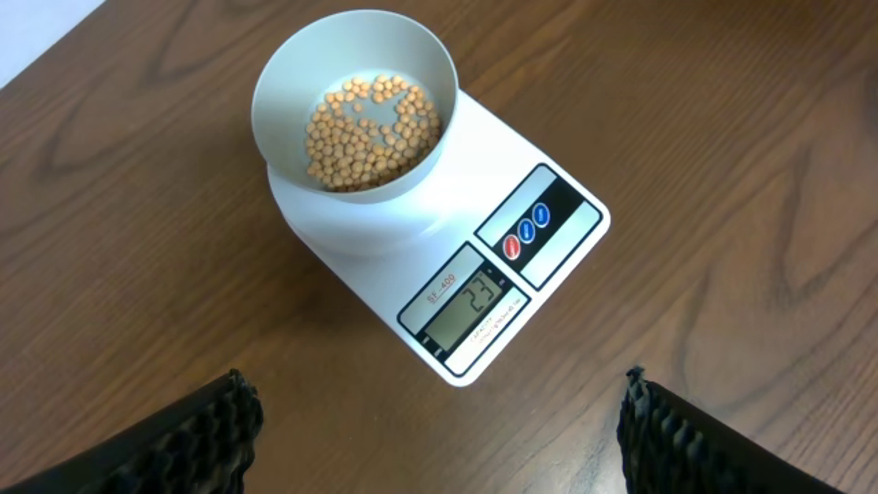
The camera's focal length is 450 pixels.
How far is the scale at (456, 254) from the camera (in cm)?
30.3
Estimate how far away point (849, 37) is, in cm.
32.3
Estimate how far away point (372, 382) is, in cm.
29.1
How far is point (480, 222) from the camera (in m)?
0.29
